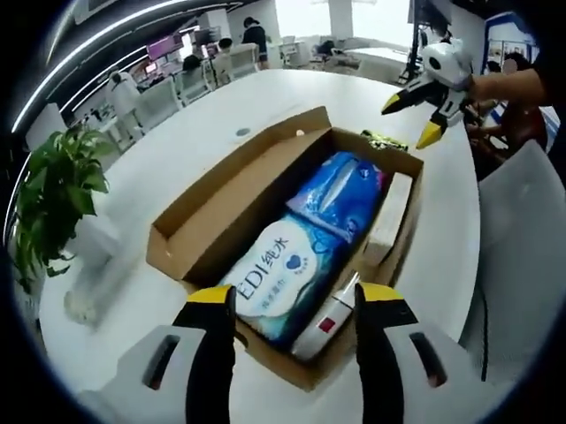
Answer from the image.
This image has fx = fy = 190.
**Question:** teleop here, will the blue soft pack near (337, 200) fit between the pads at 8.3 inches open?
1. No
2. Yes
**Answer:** 2. Yes

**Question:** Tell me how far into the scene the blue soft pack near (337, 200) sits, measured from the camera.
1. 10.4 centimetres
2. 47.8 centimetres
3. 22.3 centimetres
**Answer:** 3. 22.3 centimetres

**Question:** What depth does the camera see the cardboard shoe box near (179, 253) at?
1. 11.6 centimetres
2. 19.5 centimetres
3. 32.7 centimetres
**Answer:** 2. 19.5 centimetres

